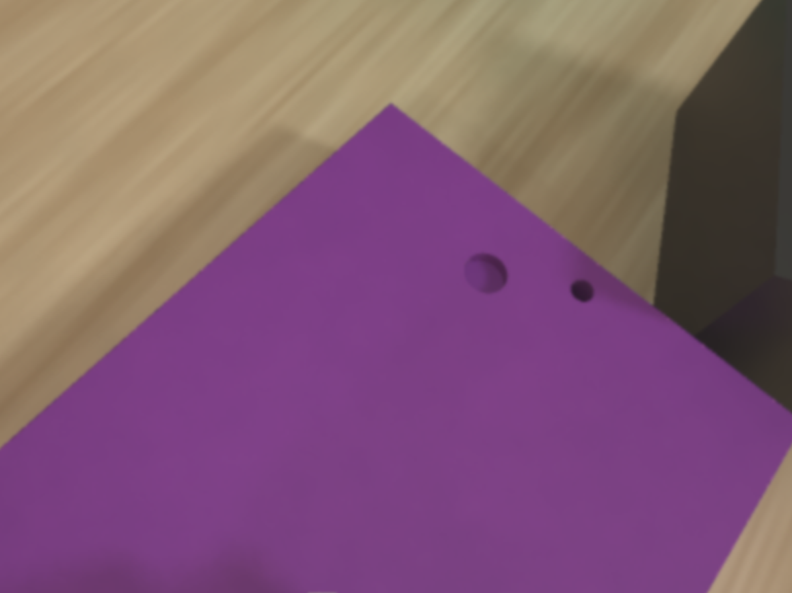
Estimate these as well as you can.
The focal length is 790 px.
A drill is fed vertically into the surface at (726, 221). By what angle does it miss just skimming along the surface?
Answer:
0°
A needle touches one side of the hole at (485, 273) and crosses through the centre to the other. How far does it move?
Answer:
0.009 meters
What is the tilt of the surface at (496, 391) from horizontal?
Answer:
0°
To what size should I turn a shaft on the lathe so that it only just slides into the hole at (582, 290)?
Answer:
0.005 meters
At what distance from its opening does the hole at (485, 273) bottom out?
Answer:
0.003 meters
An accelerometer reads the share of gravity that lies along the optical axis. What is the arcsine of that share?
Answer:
63°
